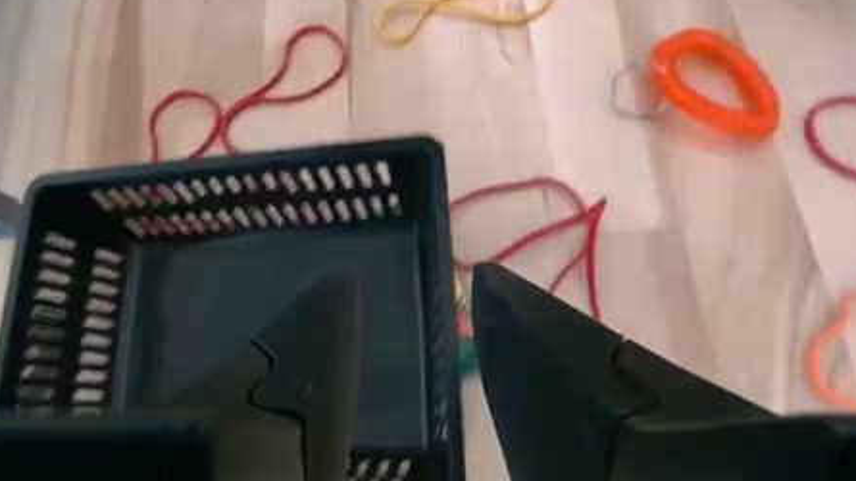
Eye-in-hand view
### What advance is still needed to bring the fingertips level with the basket at (172, 249)?
Around 5.9in forward.

### how much do we shift the wrist sideways to center the fingers on the basket at (172, 249)
That's 3.7in to the left.

